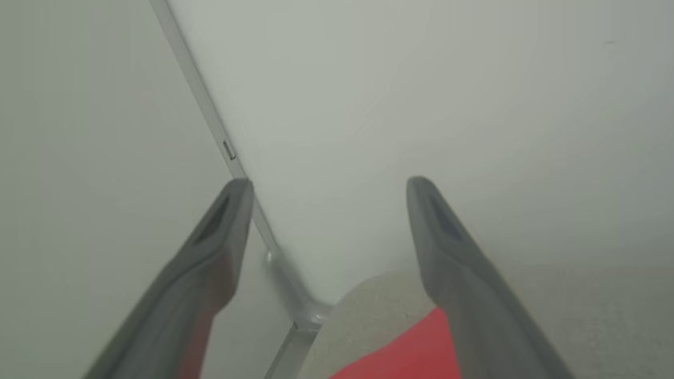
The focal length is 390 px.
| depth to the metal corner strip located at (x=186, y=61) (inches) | 24.3 |
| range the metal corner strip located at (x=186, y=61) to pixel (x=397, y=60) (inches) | 13.6 |
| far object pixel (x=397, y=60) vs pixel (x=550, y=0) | pixel (x=397, y=60) |
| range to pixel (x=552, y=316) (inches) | 12.8 |
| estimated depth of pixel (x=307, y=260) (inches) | 30.8 |
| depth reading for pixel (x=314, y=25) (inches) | 20.6 |
